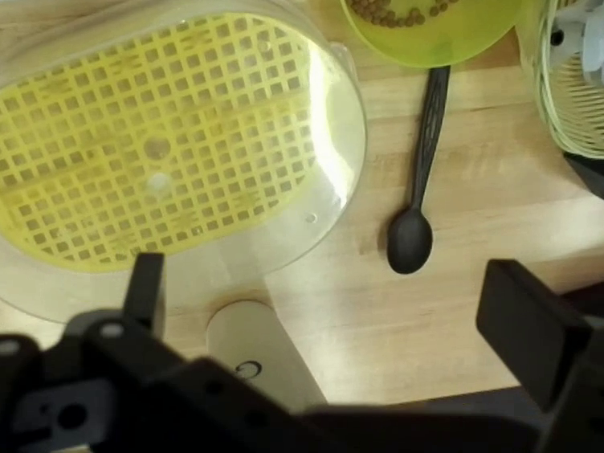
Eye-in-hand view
Give me the depth of the black spoon near column 412, row 241. (Unit: mm) A rough figure will do. Answer in JSON.
Answer: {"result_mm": 439}
Depth to pixel column 420, row 439, please. (Unit: mm) A rough figure will do. Answer in JSON.
Answer: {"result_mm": 94}
What distance is pixel column 480, row 188 from the camera at in mm? A rough figure will do. Answer in JSON.
Answer: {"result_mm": 452}
Range to pixel column 262, row 120 in mm? A rough figure will do. Answer in JSON.
Answer: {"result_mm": 368}
Along the viewing direction, how far away is pixel column 152, row 106 in mm? A rough figure will do. Answer in JSON.
Answer: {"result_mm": 347}
Is pixel column 391, row 359 more remote from the camera than pixel column 402, row 93? Answer in JSON.
Answer: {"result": true}
need distance the black spoon near column 412, row 241 to pixel column 136, row 295
(Unit: mm) A rough figure will do. Answer in JSON.
Answer: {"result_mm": 332}
